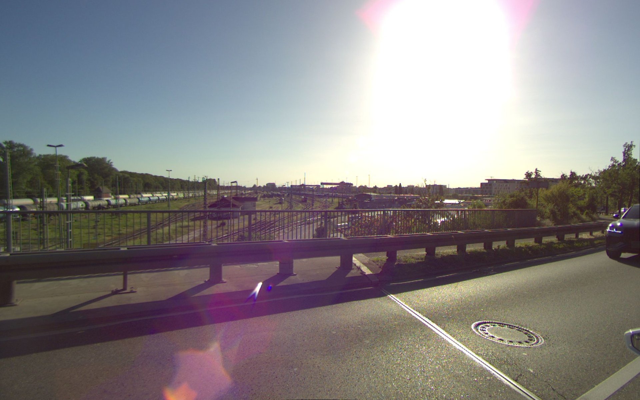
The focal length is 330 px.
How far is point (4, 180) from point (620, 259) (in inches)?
2549

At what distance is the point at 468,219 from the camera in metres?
14.8

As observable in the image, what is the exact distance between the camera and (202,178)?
5081 centimetres

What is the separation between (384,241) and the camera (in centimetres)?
722

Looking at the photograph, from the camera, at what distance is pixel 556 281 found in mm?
6502

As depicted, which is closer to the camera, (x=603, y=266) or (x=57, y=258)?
(x=57, y=258)

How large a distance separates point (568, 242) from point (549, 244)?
146 centimetres

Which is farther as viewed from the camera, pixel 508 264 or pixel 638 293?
pixel 508 264

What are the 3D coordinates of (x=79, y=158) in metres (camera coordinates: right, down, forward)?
(-10.91, -1.88, 14.73)

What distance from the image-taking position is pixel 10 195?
153ft

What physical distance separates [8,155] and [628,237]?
6517 cm

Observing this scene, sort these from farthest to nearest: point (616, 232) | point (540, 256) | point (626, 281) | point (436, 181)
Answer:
point (436, 181) > point (616, 232) > point (540, 256) > point (626, 281)

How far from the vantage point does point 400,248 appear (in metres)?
8.97

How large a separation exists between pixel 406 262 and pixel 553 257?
5.00m

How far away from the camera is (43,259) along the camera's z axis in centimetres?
427

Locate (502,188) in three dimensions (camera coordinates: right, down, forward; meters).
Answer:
(10.67, -0.77, 19.41)

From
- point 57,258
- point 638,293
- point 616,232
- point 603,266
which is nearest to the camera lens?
point 57,258

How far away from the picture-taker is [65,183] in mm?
14826

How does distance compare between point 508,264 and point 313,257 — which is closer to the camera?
point 313,257

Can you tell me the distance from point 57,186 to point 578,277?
31.5 metres

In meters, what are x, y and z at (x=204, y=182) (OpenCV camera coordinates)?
(-18.73, -2.97, 51.99)

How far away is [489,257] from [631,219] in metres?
5.32

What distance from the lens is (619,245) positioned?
1021cm
